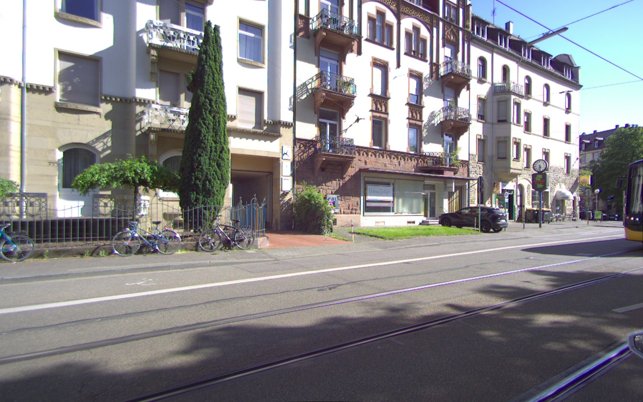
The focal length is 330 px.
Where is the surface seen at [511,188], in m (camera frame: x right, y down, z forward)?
(17.86, -1.36, 31.32)

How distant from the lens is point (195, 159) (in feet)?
35.3

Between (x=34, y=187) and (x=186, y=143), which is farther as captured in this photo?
(x=34, y=187)

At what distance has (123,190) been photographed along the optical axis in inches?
572

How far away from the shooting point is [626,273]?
747 centimetres

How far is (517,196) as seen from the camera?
32.7m

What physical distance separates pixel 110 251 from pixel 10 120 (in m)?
7.89

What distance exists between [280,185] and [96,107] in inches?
349

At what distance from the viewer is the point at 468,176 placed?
26.3 m

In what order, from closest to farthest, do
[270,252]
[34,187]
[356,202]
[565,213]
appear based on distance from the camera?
[270,252] → [34,187] → [356,202] → [565,213]

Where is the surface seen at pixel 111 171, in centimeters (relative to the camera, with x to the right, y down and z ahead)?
(-651, -95, 1010)

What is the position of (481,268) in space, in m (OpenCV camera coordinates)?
(3.77, 1.50, 7.91)

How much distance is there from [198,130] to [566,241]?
626 inches

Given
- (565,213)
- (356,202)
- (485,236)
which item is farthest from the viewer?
(565,213)

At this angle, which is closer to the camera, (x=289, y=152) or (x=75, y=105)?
(x=75, y=105)

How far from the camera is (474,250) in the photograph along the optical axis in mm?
11462

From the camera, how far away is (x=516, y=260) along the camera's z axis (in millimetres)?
9129

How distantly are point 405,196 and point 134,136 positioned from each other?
17.2 m

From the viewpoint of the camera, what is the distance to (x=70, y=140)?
1361 centimetres

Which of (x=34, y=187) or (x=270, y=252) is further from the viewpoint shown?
(x=34, y=187)

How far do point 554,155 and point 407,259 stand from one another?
118 feet

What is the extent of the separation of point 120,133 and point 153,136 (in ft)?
5.62

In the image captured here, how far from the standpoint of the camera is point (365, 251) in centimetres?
1106
